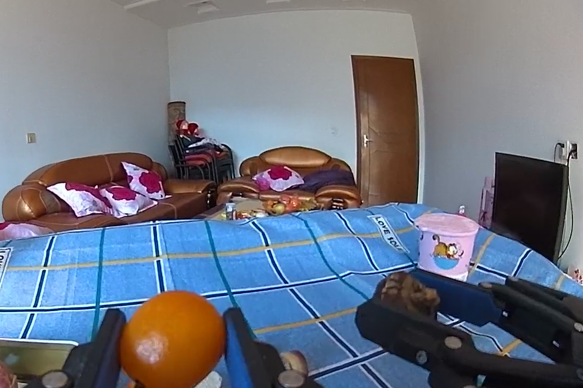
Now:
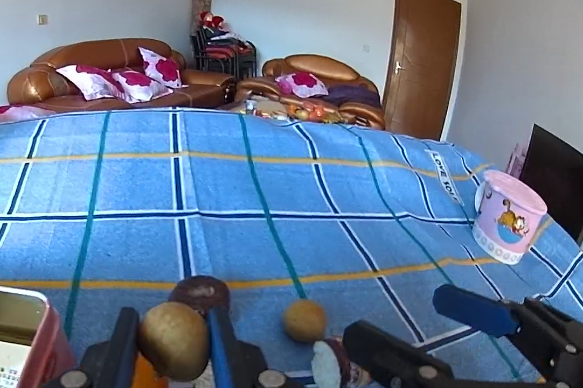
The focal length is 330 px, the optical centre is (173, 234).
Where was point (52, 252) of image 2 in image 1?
[72, 331]
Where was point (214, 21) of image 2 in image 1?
[190, 128]
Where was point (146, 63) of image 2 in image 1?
[130, 177]
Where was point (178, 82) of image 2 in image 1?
[161, 193]
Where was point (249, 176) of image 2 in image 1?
[215, 267]
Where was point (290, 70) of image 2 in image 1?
[266, 166]
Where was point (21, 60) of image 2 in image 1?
[13, 180]
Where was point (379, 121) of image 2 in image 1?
[355, 198]
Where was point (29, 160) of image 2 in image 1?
[46, 268]
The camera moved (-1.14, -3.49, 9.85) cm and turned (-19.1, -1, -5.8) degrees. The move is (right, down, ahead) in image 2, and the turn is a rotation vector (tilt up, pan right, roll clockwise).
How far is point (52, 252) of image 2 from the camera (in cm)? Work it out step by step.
Same point in image 1: (72, 331)
Lens distortion: too large to triangulate
Estimated depth ≈ 24.3 cm
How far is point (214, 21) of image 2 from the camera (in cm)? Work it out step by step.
Same point in image 1: (190, 128)
Lens distortion: too large to triangulate
Estimated depth ≈ 342.3 cm
